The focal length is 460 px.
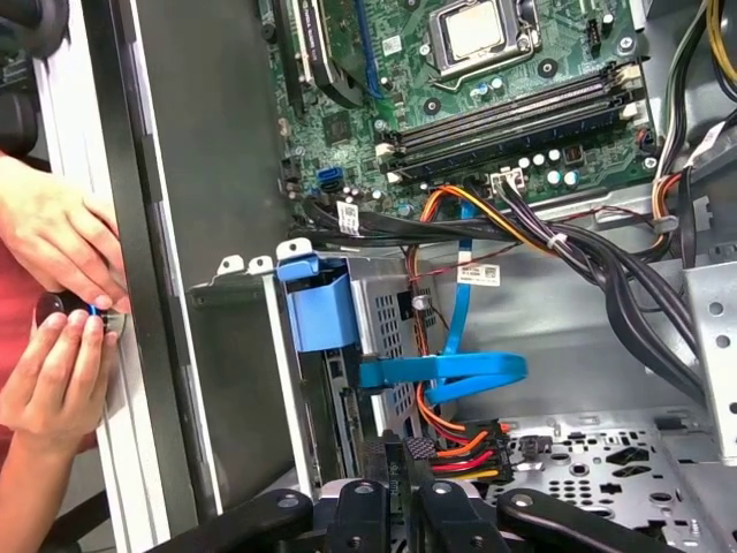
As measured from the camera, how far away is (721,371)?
136mm

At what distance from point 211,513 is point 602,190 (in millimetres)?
278

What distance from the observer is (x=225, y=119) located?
285mm

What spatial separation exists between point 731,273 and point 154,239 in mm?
218

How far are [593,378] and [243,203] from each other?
0.253m

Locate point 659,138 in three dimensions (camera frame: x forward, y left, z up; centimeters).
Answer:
(26.1, -16.9, 8.4)

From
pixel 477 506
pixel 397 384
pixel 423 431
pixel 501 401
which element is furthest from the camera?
pixel 501 401

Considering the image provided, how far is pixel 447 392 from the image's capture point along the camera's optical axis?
0.752 feet

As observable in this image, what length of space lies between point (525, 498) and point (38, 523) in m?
0.622

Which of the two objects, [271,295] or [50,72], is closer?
[271,295]

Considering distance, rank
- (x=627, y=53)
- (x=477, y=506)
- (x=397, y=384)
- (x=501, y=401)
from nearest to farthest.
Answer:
1. (x=477, y=506)
2. (x=397, y=384)
3. (x=627, y=53)
4. (x=501, y=401)

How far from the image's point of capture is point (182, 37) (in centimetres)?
25.3

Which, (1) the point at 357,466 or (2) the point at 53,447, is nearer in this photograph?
(1) the point at 357,466

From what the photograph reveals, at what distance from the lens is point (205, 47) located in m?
0.277

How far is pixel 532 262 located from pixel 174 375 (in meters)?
0.231

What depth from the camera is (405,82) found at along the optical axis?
318 millimetres

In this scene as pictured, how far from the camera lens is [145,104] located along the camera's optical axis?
21.1 centimetres

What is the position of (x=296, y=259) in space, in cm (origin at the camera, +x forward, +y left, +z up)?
(19.8, 3.0, 1.0)

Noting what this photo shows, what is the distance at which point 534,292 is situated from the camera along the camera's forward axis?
309 mm

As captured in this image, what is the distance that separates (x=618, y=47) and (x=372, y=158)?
0.165 m

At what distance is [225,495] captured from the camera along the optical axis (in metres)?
0.227

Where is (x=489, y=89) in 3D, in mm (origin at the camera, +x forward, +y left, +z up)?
(296, -80, 126)

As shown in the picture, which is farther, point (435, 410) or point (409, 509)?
point (435, 410)
